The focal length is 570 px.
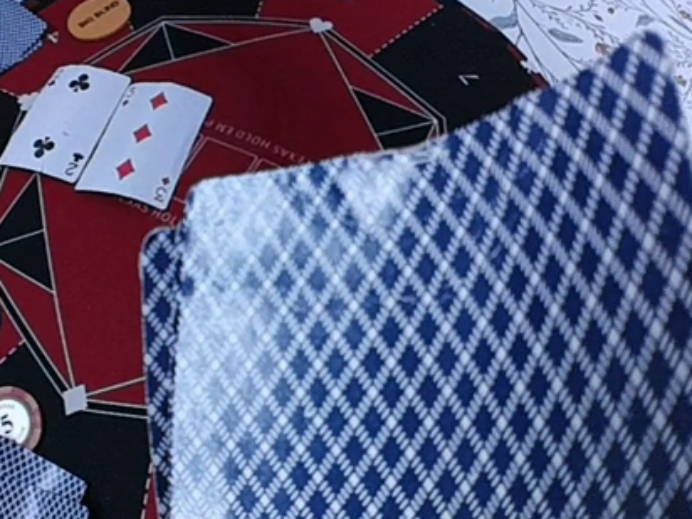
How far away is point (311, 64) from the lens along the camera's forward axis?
0.362 m

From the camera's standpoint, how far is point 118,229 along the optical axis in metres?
0.298

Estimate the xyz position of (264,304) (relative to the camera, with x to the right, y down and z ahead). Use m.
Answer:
(-0.009, 0.005, 0.063)

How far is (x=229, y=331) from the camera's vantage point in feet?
0.208

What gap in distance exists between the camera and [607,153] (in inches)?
1.94

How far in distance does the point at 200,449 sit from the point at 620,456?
1.76 inches

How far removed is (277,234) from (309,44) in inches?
13.34

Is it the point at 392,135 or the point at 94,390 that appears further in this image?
the point at 392,135

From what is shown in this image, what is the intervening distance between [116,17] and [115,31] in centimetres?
1.4

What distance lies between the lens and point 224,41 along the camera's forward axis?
14.35 inches

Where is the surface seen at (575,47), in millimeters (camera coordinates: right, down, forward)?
(180, -165, 402)

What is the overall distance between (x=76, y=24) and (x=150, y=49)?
0.068 metres

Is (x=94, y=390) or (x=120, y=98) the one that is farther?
(x=120, y=98)

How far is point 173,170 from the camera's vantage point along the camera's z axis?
1.030 ft

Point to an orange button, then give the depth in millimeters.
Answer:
[96,15], 364 millimeters

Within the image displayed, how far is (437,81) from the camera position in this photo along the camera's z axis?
366 millimetres

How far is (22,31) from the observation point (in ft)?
1.155

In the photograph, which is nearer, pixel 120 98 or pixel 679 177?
pixel 679 177
